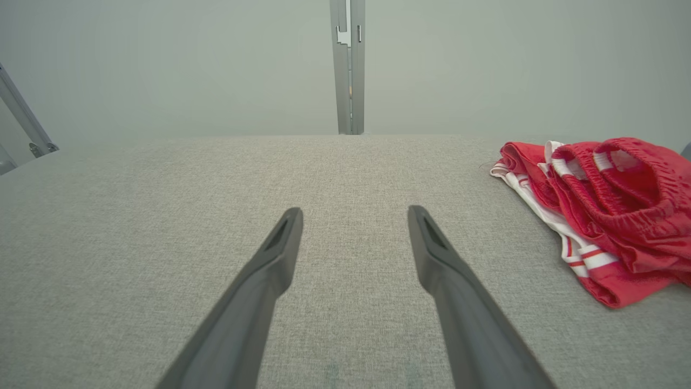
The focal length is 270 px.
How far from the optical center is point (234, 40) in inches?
24.74

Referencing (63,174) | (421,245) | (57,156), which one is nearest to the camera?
(421,245)

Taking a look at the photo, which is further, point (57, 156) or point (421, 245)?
point (57, 156)

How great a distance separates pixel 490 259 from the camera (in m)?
0.220

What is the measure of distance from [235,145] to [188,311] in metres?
0.291

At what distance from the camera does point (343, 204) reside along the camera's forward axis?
0.909ft

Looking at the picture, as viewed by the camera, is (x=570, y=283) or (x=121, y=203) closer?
(x=570, y=283)

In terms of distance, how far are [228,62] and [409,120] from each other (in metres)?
0.495

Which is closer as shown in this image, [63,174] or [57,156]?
[63,174]

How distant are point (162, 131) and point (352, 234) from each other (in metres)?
0.811

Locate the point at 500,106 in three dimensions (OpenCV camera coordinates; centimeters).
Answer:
(40.5, -23.4, 69.3)

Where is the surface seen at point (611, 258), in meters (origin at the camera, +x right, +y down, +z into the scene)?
(0.205, 0.049, 0.197)

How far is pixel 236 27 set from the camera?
2.008ft

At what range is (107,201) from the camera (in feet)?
0.983

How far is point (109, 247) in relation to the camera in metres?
0.241

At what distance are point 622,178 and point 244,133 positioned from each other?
791mm

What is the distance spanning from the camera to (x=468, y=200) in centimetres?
28.0

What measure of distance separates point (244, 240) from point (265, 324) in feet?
0.606

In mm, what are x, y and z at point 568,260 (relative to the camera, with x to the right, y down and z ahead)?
(175, 52, 205)

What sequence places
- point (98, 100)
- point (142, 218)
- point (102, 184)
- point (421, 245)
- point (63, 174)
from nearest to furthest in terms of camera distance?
point (421, 245) → point (142, 218) → point (102, 184) → point (63, 174) → point (98, 100)

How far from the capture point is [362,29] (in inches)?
24.00

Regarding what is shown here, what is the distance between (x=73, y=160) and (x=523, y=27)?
0.920m

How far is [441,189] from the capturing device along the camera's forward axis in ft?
0.975
